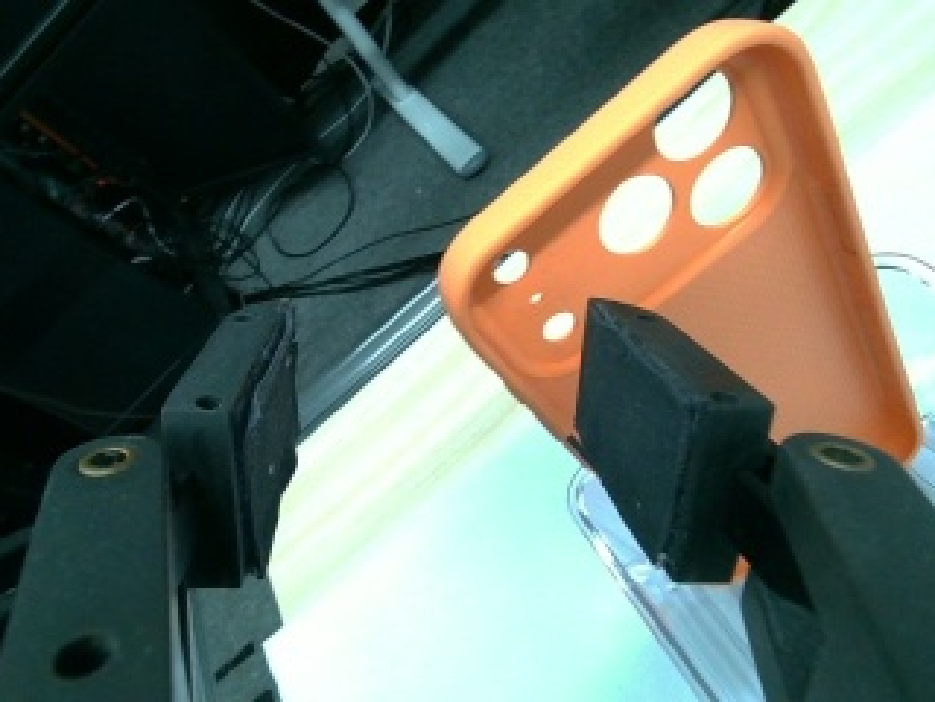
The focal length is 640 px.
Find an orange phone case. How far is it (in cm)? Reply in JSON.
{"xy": [758, 279], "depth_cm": 13.7}
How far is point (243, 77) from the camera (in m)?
1.38
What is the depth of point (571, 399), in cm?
12.9
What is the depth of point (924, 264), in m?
0.21
